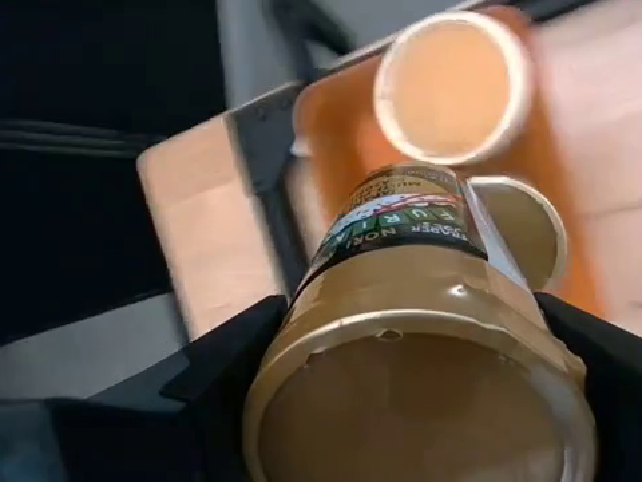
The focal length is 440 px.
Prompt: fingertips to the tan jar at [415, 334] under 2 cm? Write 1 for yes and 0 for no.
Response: 0

